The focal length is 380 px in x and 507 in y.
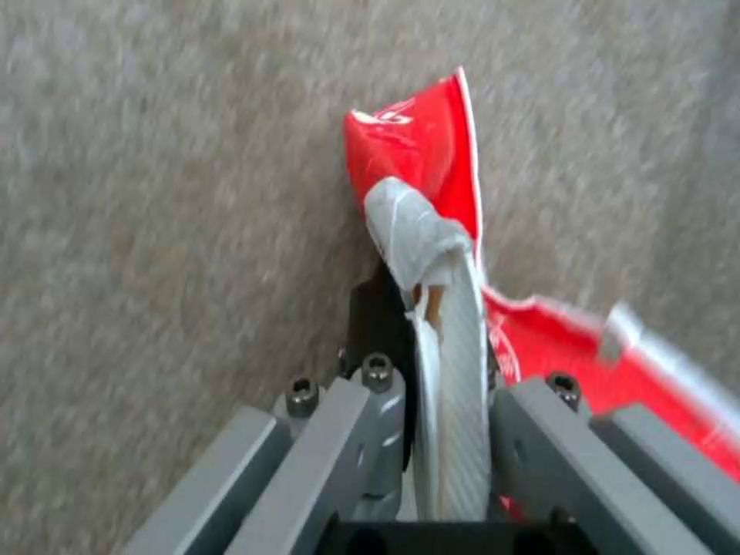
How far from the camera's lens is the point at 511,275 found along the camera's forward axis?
0.163 metres

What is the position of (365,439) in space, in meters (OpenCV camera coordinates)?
(-0.001, 0.026, 0.081)

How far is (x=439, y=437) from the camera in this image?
3.73 inches

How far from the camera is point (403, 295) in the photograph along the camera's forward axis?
108 millimetres

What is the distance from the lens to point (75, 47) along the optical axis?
111 millimetres

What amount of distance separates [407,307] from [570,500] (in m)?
0.055

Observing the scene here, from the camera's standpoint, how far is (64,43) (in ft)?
0.360

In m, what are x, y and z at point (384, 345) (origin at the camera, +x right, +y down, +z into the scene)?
(0.004, 0.014, 0.103)

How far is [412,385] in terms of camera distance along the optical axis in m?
0.102

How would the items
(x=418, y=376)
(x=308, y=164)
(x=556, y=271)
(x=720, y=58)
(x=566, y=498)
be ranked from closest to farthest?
(x=566, y=498) < (x=418, y=376) < (x=308, y=164) < (x=556, y=271) < (x=720, y=58)

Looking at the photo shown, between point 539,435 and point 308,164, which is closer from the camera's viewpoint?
point 539,435

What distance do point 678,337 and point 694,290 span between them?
21 millimetres

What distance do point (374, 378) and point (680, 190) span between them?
0.192 metres

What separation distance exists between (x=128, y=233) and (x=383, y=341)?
0.078 metres

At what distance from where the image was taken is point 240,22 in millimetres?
129

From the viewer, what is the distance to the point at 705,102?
20.9 centimetres

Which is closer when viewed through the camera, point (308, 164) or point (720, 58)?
point (308, 164)
